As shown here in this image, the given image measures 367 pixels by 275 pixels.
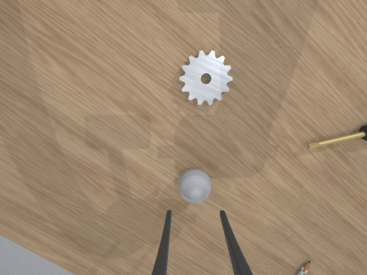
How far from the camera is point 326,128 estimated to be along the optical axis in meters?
0.210

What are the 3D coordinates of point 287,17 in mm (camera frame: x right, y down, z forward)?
(97, -112, 179)

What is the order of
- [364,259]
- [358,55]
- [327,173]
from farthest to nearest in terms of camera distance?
1. [364,259]
2. [327,173]
3. [358,55]

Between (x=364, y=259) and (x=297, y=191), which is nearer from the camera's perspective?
(x=297, y=191)

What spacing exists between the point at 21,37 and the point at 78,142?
0.367 feet

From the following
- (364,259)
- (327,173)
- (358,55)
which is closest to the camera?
(358,55)

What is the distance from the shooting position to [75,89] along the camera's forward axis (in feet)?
0.645

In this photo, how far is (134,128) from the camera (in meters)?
0.209

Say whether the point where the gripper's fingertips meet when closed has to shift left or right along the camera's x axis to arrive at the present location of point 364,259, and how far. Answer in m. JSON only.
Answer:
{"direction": "right", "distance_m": 0.237}

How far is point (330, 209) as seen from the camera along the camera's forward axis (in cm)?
24.0

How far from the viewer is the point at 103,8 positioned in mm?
176

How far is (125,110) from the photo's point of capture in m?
0.203

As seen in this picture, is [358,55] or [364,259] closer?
[358,55]

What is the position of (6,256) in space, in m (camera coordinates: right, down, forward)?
(-0.950, 0.639, 1.030)

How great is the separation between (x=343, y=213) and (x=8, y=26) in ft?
1.383

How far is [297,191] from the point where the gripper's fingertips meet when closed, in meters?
0.145

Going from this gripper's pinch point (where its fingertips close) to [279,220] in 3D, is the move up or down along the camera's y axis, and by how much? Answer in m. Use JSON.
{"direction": "down", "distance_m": 0.041}

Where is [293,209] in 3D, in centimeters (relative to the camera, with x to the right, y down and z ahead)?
(13.7, 9.0, 23.9)

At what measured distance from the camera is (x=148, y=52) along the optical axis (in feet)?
0.613

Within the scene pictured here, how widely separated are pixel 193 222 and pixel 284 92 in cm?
18.6

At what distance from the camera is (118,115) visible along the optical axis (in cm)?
20.4

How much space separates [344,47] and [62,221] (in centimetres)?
36.9

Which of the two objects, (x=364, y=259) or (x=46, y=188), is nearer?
(x=46, y=188)

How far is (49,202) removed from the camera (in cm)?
23.4

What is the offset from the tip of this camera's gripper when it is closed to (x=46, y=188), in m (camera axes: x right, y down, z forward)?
(-0.174, -0.004, 0.063)

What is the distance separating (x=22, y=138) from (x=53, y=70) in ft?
0.279

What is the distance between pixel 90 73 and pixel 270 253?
0.312 metres
